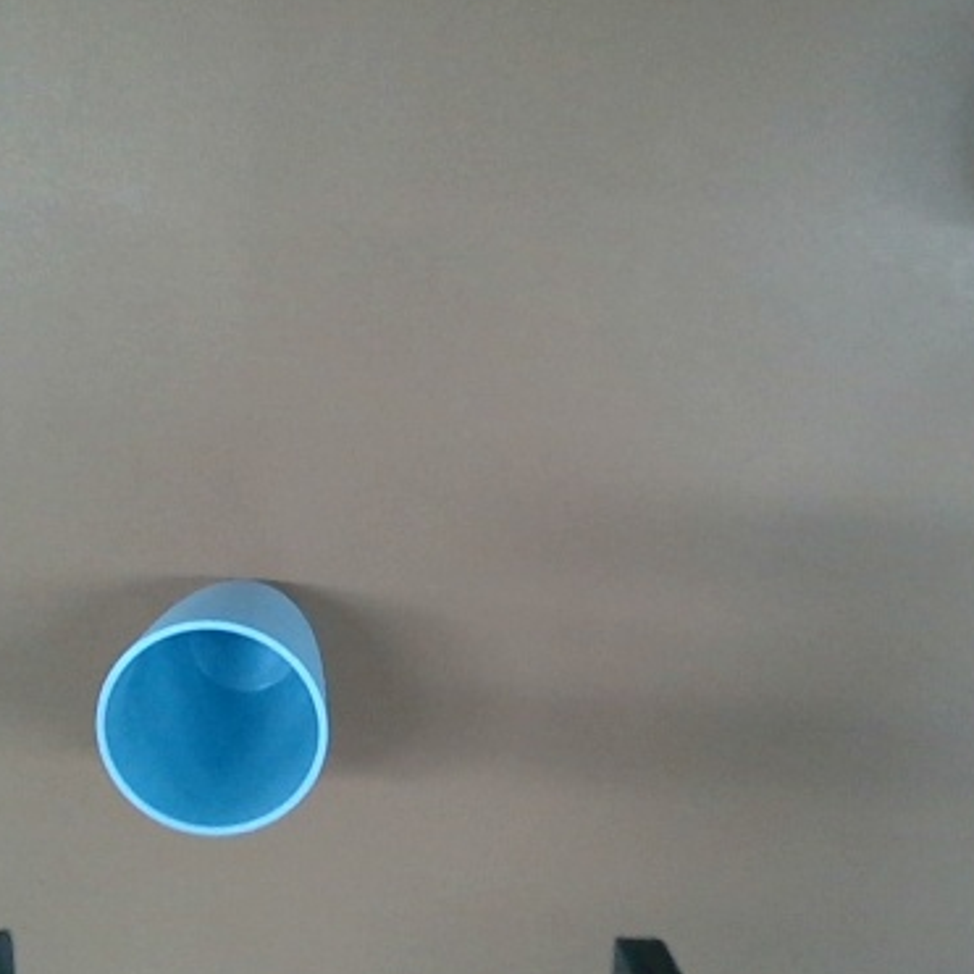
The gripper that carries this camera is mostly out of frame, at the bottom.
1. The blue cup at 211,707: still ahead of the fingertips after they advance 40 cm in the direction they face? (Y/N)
N
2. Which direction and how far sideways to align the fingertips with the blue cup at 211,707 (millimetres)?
left: 63
